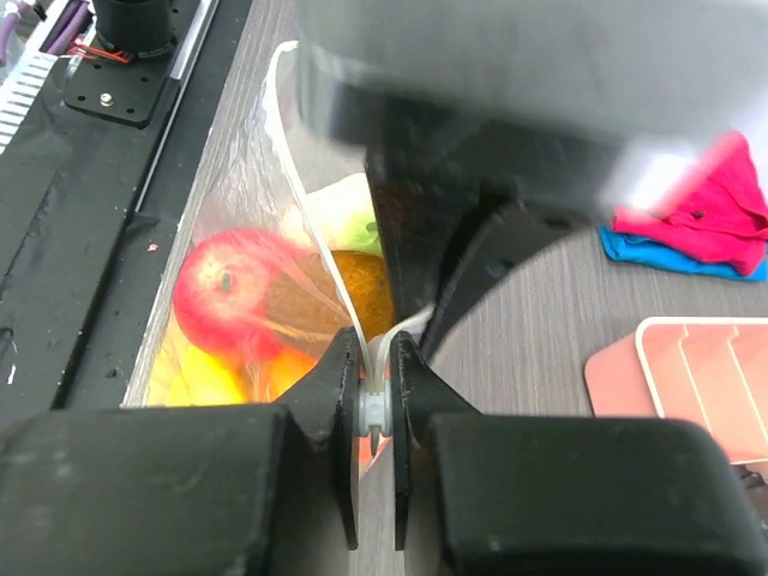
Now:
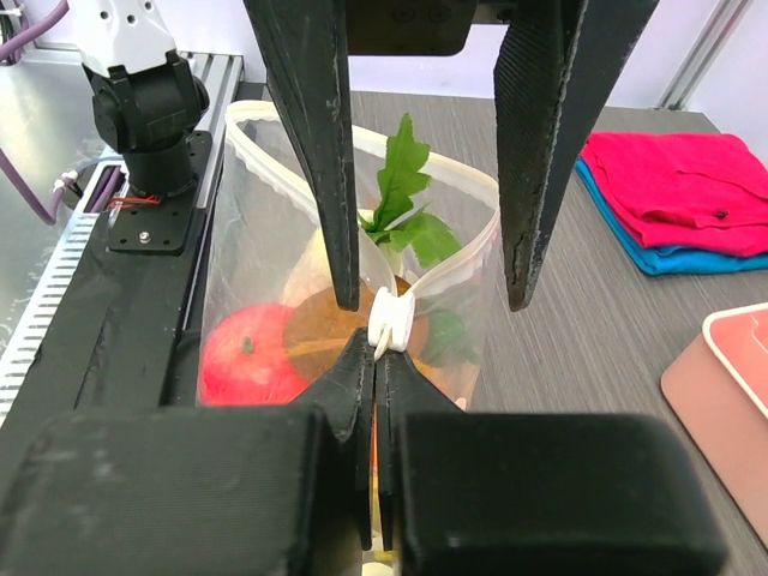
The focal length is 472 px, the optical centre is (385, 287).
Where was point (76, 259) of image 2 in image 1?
[25, 107]
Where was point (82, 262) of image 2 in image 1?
[31, 111]
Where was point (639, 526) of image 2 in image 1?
on the gripper
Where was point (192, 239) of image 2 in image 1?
[160, 113]
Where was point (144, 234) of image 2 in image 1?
[106, 96]
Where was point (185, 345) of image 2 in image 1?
[135, 228]
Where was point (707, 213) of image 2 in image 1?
[686, 210]
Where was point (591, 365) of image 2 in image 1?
[528, 334]
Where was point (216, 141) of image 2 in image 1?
[205, 0]
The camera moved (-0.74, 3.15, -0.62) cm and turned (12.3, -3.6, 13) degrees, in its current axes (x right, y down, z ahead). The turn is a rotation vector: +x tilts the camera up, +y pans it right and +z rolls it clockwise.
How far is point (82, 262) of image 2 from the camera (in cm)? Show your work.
In image 1: (31, 111)
Lens distortion: small
Without the rotation = (31, 111) rotated by (-12.3, 3.6, -13) degrees = (70, 296)
Parallax in y = 296 − 262 = 34 px
Pixels from centre = 296 − 287 = 9 px
Depth = (focal length × move down − pixels from centre × move ahead) ÷ parallax = (472 × 3.15 − 9 × (-0.62)) ÷ 34 = (1486.8 − (-5.58)) ÷ 34 = 1492.38 ÷ 34 = 43.9 cm
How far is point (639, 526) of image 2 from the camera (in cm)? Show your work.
In image 1: it moves with the camera, so can't triangulate
Depth ≈ 3.0 cm
